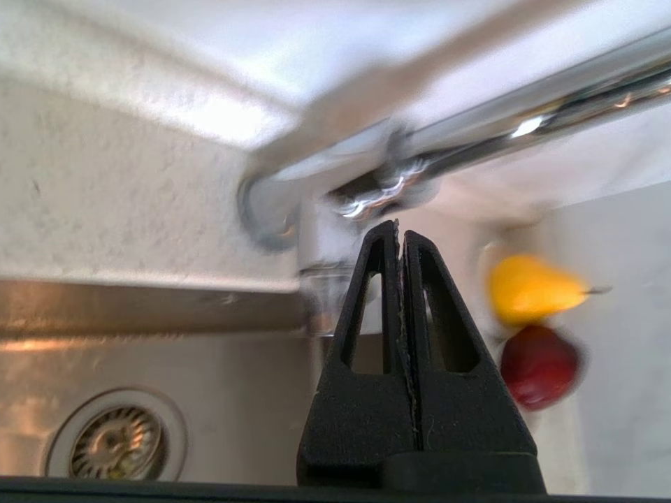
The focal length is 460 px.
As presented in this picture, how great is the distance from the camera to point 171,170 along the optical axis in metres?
0.245

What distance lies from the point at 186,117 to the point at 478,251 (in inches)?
13.63

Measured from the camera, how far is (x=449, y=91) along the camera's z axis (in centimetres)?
25.9

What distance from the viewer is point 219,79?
0.742 ft

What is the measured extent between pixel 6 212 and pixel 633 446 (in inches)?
21.62

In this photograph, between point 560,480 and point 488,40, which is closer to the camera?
point 488,40

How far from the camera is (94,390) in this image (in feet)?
1.313

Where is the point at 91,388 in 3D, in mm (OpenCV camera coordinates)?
(-212, 120, 400)

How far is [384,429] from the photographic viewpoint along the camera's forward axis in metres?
0.074

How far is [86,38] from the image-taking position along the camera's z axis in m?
0.187

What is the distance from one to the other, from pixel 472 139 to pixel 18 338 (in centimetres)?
37.1

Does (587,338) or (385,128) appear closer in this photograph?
(385,128)

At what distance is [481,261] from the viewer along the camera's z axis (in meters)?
0.479

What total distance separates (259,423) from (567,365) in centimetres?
31.8

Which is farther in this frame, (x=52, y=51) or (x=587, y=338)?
(x=587, y=338)

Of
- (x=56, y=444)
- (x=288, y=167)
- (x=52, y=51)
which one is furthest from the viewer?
(x=56, y=444)

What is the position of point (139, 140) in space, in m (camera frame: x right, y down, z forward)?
(-0.099, -0.056, 0.234)

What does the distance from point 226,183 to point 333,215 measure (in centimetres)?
7.5

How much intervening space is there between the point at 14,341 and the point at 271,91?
11.65 inches

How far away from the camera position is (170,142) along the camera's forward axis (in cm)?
24.7

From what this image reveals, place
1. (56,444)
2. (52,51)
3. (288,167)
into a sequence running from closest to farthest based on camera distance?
(52,51), (288,167), (56,444)

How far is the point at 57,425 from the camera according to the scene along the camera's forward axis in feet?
1.234

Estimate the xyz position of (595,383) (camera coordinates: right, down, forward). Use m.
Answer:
(0.281, 0.142, 0.472)
